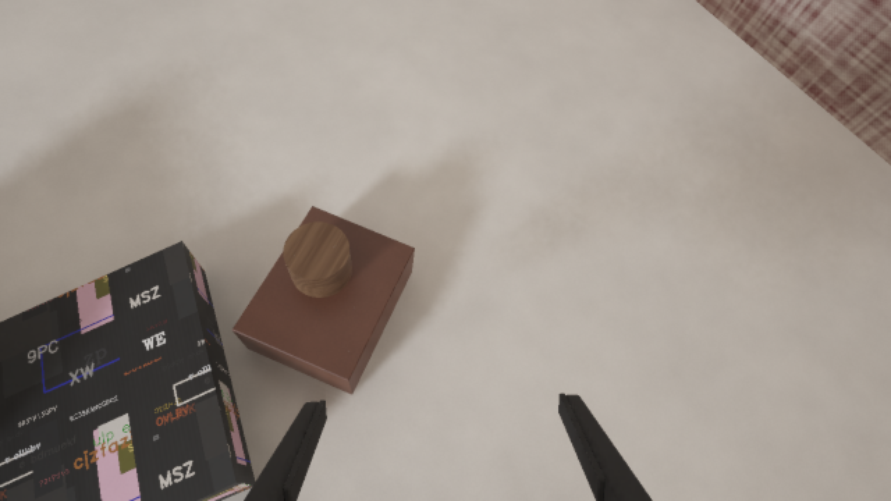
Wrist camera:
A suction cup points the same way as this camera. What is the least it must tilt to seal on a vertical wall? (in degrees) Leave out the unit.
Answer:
62
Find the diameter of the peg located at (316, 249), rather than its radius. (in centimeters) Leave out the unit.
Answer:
2.6
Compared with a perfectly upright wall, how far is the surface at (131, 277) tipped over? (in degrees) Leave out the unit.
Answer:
74
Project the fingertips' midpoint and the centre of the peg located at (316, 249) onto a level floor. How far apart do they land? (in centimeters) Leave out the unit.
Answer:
7.9
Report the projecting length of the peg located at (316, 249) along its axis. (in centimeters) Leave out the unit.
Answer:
1.9
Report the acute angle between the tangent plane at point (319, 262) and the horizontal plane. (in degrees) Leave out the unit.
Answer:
0
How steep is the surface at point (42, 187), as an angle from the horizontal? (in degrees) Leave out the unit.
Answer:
0
